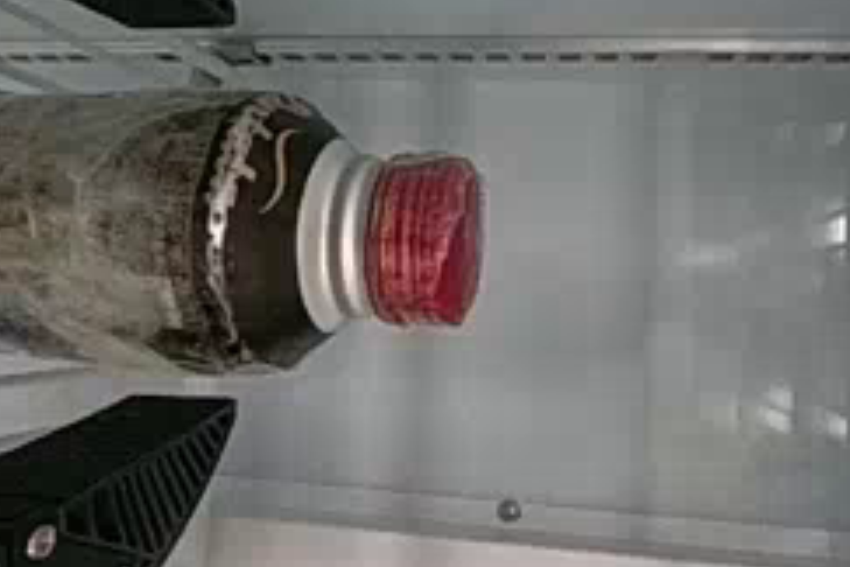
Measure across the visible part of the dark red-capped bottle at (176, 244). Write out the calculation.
Real size ≈ 6.2 cm
Endpoints: (176, 89), (176, 376)
Size in the image = 376 - 89 = 287 px
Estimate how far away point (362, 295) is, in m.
0.16
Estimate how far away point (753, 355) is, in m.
0.30
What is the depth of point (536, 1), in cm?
25.0
